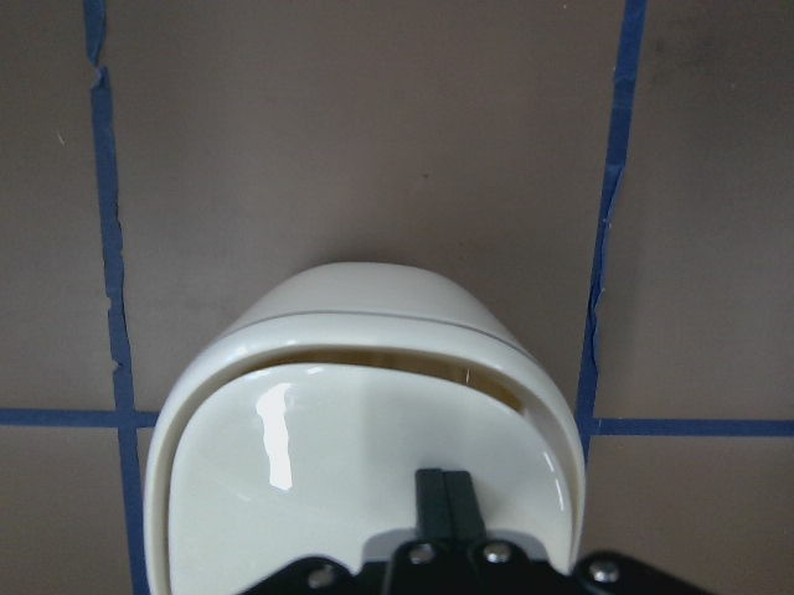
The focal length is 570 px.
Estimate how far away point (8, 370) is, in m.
0.296
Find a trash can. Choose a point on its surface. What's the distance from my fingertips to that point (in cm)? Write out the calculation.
Where the fingertips would meet: pixel (443, 509), depth ≈ 16.0 cm
Trash can: pixel (361, 336), depth ≈ 15.5 cm
Ahead = object depth - fingertip depth = 15.5 - 16.0 = -0.5 cm
Right of the fingertips ≈ -2.2 cm
Down from the fingertips ≈ -4.8 cm
Total distance = √(ahead² + right² + down²) = √((-0.5)² + (-2.2)² + (-4.8)²) = 5.3 cm
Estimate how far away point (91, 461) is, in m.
0.310
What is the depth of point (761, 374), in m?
0.308
